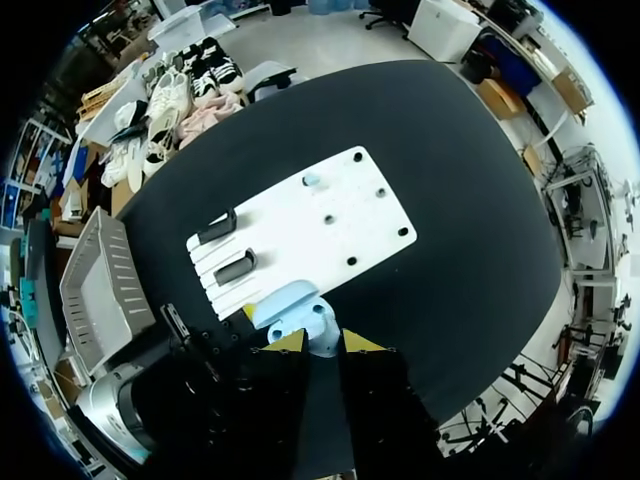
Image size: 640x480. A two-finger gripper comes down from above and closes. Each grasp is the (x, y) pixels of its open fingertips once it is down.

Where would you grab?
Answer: [[233, 254], [248, 282]]

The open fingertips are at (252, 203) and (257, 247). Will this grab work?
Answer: No

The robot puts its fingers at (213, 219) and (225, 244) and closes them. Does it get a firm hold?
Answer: Yes

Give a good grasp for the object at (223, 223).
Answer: [[217, 216], [228, 243]]

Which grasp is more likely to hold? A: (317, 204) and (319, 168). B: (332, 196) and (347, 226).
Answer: A

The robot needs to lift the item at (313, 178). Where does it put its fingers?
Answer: [[305, 168], [319, 202]]

